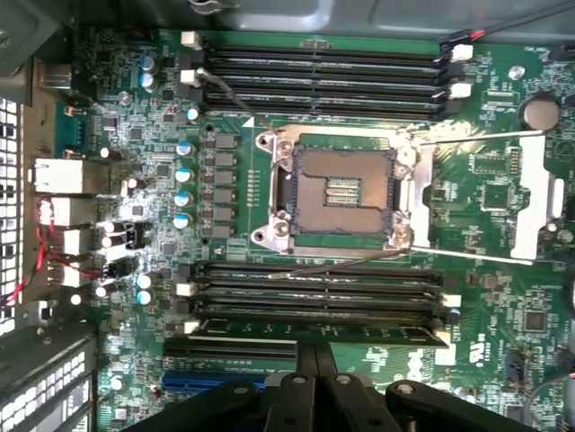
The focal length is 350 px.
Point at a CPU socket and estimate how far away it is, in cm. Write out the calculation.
Location: (344, 193)
Edge pixels: (270, 188), (422, 196)
Size in the image = √((422 − 270)² + (196 − 188)²) = 152 px
Real size ≈ 8.6 cm
Depth = focal length × real size / size in the image = 350 × 8.6 / 152 = 19.8 cm
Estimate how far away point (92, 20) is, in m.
0.20
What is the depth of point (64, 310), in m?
0.20
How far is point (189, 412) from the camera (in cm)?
8.6
